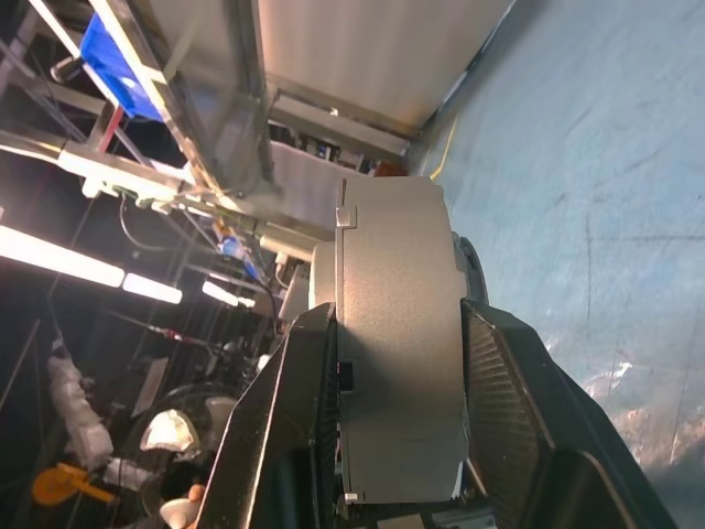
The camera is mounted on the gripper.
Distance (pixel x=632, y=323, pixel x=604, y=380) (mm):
30
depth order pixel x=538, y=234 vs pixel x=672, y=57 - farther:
pixel x=538, y=234
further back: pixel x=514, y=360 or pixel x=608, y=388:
pixel x=608, y=388
